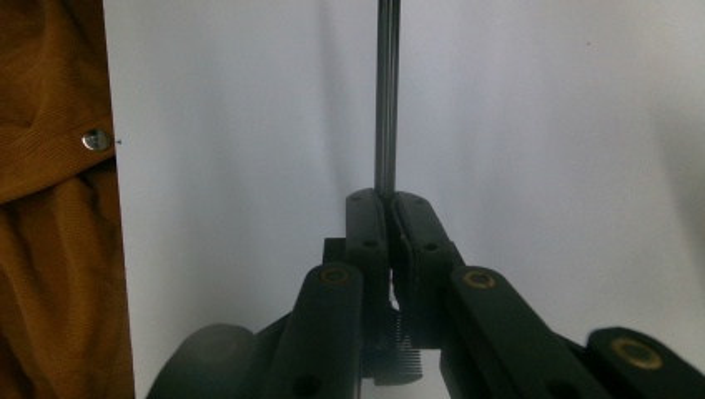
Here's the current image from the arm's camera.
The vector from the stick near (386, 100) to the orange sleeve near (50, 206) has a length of 9 in.
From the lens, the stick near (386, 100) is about 4 in away.
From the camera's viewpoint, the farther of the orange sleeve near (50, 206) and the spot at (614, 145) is the orange sleeve near (50, 206).
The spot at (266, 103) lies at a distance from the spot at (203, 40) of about 2 in.
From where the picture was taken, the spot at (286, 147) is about 7 in away.
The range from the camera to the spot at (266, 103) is 7 in.
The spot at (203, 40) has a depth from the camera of 7 in.
